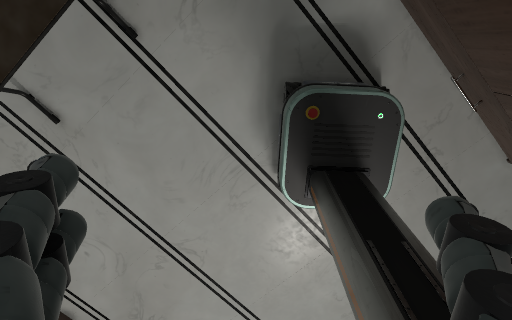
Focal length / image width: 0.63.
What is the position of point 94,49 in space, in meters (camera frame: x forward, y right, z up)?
(1.286, -0.637, 0.436)

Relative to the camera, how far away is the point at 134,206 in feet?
5.014

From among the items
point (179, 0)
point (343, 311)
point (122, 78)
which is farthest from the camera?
point (343, 311)

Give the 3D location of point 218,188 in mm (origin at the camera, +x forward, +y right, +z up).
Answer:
(1498, -172, -131)

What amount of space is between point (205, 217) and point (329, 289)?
0.759 metres

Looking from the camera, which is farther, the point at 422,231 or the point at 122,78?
the point at 422,231

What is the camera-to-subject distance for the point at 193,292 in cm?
170.6

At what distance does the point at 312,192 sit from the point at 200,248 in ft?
2.438

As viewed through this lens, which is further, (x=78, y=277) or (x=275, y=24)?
(x=78, y=277)

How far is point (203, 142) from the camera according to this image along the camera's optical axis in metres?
1.421

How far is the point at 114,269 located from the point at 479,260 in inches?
71.87

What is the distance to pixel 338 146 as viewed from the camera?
3.831 ft

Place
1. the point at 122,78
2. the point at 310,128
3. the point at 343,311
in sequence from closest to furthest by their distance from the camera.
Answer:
1. the point at 310,128
2. the point at 122,78
3. the point at 343,311

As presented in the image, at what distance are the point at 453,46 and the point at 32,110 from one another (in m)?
1.623

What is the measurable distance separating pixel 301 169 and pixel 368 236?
450 millimetres

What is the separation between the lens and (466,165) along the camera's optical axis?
1.466 m

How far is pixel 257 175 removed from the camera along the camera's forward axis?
4.845 feet

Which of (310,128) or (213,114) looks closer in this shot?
(310,128)

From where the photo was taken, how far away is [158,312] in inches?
68.94

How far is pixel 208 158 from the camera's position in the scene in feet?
4.748

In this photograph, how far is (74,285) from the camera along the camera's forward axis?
66.37 inches

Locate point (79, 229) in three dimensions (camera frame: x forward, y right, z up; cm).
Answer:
(12.3, -6.6, -2.6)

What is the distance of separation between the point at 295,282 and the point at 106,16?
1.480m
